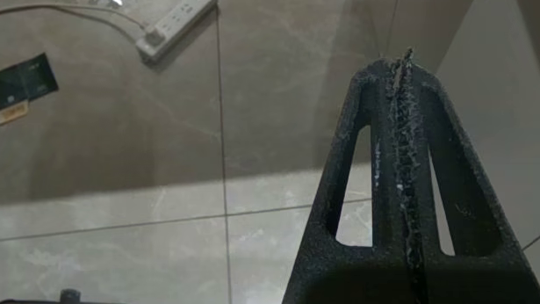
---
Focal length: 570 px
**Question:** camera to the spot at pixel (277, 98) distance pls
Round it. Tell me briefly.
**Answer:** 124 centimetres or so.

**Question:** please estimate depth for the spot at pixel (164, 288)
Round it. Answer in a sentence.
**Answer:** It's 110 centimetres away.

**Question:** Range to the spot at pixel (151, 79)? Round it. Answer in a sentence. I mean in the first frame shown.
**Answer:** Its depth is about 128 centimetres.

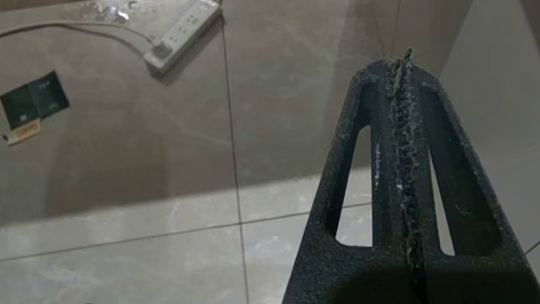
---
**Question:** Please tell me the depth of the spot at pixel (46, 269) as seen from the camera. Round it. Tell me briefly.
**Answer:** Somewhere near 115 centimetres.

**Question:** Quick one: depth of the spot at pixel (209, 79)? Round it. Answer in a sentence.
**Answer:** The spot at pixel (209, 79) sits about 129 centimetres away.

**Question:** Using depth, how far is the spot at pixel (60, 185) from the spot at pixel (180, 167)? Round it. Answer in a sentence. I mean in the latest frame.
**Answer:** It comes to 24 centimetres.

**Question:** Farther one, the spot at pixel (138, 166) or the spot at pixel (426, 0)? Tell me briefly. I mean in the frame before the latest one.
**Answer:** The spot at pixel (138, 166).

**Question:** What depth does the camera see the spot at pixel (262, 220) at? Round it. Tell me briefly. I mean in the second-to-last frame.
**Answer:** 114 centimetres.

